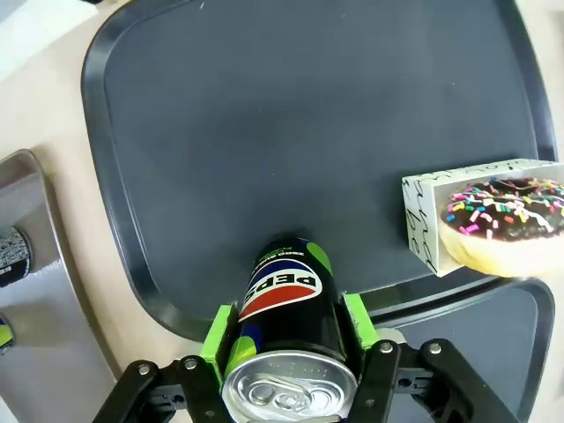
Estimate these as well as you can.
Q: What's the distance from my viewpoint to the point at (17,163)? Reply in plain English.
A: From where the picture was taken, the point at (17,163) is about 7.9 inches away.
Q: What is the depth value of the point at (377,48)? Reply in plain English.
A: The depth of the point at (377,48) is 7.3 inches.
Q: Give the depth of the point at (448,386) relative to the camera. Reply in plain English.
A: Looking through the camera, the point at (448,386) is about 3.2 inches away.
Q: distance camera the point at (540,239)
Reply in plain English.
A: The camera sees the point at (540,239) at a depth of 4.4 inches.
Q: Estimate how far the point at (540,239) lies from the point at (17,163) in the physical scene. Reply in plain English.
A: Between the point at (17,163) and the point at (540,239), the distance is 14.4 inches.
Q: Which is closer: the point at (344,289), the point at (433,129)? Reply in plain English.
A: Looking at the point at (344,289) and the point at (433,129), the camera sits closer to the point at (433,129).
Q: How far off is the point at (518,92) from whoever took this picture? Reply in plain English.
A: The distance from the camera to the point at (518,92) is 7.2 inches.
